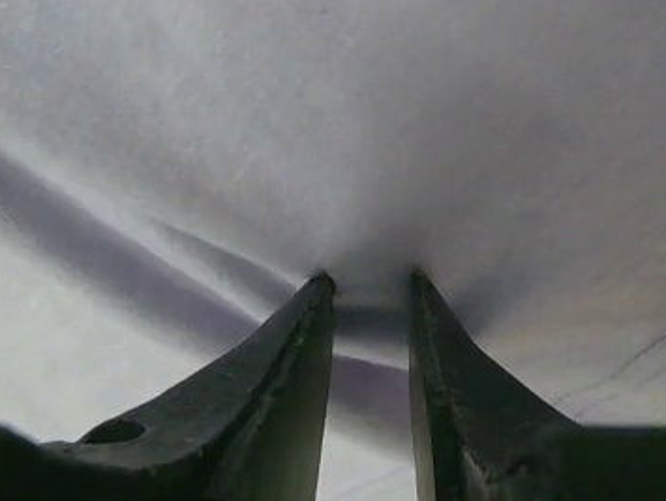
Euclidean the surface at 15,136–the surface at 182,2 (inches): 1.7
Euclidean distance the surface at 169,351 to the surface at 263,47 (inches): 3.4
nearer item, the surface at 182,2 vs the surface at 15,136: surface at 182,2
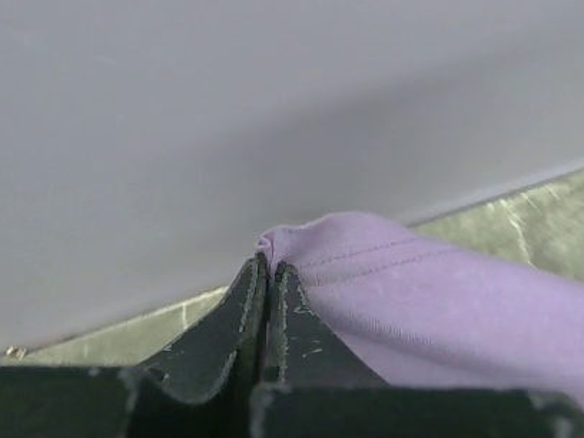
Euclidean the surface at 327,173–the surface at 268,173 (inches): 1.4
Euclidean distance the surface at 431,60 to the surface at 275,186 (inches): 4.0
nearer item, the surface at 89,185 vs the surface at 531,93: surface at 89,185
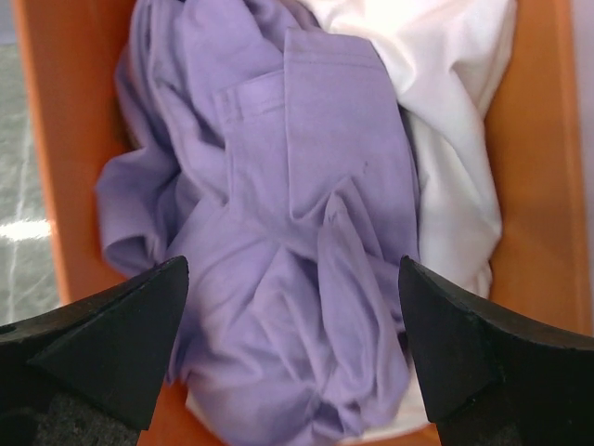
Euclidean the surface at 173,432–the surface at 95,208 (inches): 6.2
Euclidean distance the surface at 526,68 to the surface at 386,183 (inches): 3.9
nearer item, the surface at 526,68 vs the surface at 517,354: surface at 517,354
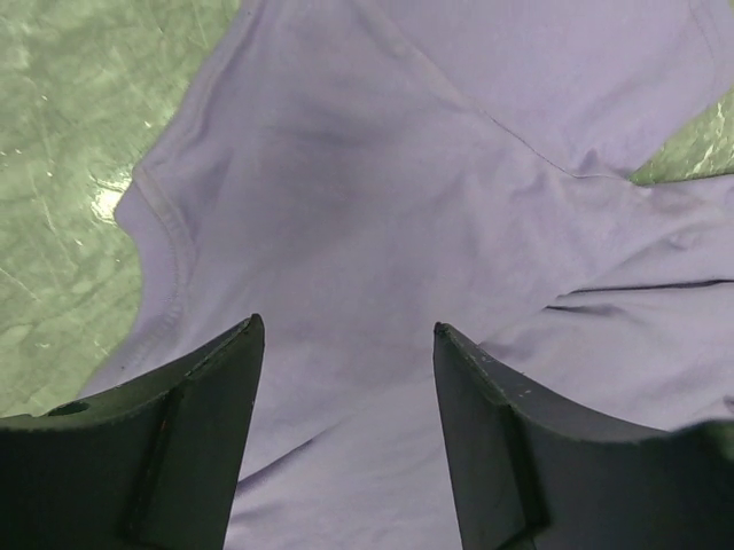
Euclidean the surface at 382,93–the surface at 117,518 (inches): 8.1
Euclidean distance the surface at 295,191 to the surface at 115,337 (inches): 4.6
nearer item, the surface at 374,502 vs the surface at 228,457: surface at 228,457
